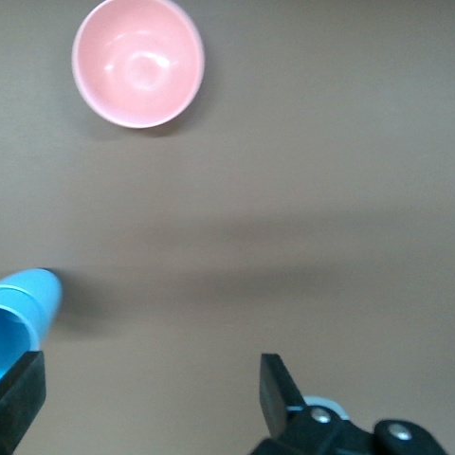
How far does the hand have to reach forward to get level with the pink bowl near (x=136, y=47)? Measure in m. Around 0.286 metres
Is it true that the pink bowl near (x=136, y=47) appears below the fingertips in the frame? No
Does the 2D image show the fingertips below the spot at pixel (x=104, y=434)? No
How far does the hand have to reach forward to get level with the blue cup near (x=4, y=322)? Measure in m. Around 0.246 metres
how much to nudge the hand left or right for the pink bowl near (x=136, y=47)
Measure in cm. Left by 3.7 centimetres
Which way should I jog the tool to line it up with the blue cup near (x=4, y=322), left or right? Left
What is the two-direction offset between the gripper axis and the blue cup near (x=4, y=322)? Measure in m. Left by 0.188 metres, then down by 0.076 metres
